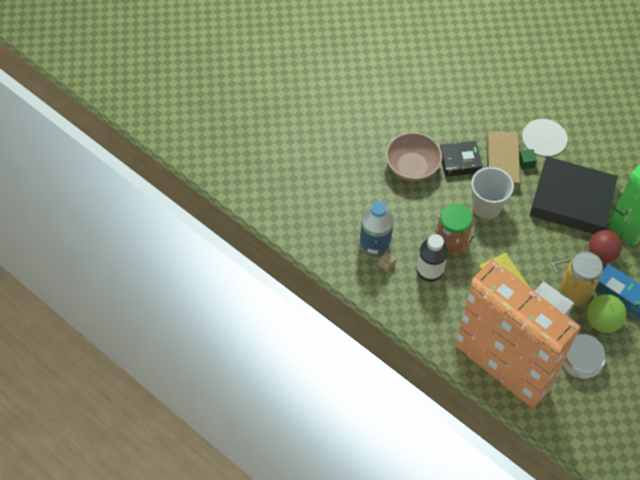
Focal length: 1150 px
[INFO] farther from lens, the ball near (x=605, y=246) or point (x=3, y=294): point (x=3, y=294)
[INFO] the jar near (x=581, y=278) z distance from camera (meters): 2.22
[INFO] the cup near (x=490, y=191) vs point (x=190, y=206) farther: point (x=190, y=206)
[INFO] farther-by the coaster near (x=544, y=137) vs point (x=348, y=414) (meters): 0.42
